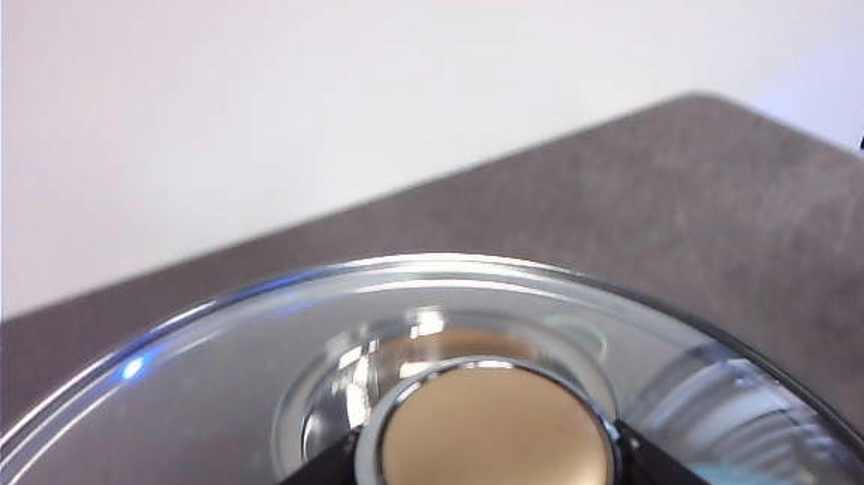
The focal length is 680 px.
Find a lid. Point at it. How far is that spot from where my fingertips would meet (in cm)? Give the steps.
Where the fingertips would meet: pixel (489, 444), depth ~ 13.3 cm
Lid: pixel (207, 410), depth ~ 16.5 cm
Ahead = object depth - fingertip depth = 16.5 - 13.3 = 3.2 cm
Right of the fingertips ~ -6.8 cm
Down from the fingertips ~ -0.2 cm
Total distance = sqrt(ahead**2 + right**2 + down**2) = sqrt(3.2**2 + (-6.8)**2 + (-0.2)**2) = 7.5 cm
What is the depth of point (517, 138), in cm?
102.9
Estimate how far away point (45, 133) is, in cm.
68.7
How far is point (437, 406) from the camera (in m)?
0.11
